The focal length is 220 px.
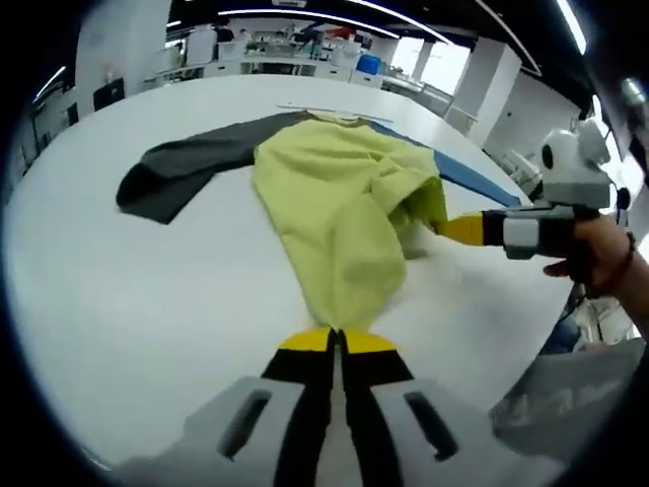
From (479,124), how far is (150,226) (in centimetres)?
468.5

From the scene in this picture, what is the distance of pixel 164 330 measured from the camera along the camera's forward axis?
10.3 centimetres

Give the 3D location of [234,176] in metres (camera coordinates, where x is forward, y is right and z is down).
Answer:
(0.218, -0.113, -0.071)

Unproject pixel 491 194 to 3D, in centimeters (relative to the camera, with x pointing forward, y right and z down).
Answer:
(35.7, 33.4, -9.3)

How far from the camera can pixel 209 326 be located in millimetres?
116

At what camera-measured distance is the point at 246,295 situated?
138mm

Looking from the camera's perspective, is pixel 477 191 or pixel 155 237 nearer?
pixel 155 237

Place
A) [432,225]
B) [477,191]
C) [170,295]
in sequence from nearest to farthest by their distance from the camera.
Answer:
[170,295], [432,225], [477,191]

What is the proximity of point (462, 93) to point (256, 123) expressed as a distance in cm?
470.1

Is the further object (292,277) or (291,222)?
(291,222)

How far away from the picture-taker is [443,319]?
15.6cm

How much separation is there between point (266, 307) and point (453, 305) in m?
0.159

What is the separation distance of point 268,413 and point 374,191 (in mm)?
166

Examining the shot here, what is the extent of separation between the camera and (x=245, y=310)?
0.429ft

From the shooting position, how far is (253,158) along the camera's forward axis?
0.783 feet

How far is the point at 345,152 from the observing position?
10.99 inches

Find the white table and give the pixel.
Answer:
(152, 295)

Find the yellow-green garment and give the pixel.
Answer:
[340, 208]

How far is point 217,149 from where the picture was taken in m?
0.239
